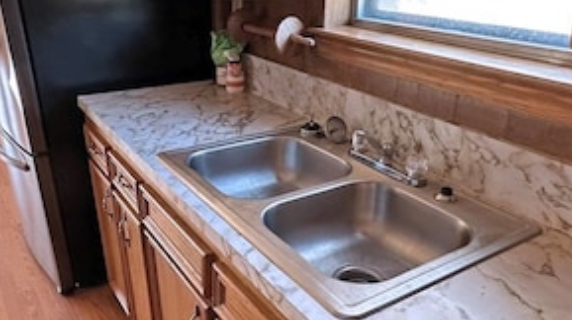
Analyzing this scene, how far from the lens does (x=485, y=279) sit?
2.76ft

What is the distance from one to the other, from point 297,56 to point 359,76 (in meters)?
0.32

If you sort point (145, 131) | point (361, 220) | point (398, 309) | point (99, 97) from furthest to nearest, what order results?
point (99, 97), point (145, 131), point (361, 220), point (398, 309)

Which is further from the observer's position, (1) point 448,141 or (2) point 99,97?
(2) point 99,97

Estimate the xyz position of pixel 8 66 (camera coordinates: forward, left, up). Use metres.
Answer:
(1.82, 0.98, 0.32)

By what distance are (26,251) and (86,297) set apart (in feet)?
1.93

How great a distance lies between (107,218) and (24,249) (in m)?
0.99

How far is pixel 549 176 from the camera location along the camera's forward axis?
3.25ft

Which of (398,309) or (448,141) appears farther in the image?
(448,141)

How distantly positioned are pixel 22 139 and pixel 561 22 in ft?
5.99

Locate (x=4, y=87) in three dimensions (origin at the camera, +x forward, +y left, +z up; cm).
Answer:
(197, 108, 27)

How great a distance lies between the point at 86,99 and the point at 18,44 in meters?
0.28

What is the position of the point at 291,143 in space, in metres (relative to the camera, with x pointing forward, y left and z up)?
(1.54, -0.02, 0.05)

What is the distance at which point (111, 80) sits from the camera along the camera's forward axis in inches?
78.2

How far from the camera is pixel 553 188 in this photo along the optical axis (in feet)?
3.24

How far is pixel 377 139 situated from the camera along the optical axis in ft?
4.57

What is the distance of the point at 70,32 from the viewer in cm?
185

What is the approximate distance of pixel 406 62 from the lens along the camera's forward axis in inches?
49.4

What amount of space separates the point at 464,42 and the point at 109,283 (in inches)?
68.6

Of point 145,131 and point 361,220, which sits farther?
point 145,131

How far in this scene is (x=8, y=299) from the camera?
85.2 inches

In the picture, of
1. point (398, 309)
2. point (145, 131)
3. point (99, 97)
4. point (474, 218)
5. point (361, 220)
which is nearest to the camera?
point (398, 309)

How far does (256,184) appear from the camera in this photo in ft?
5.04
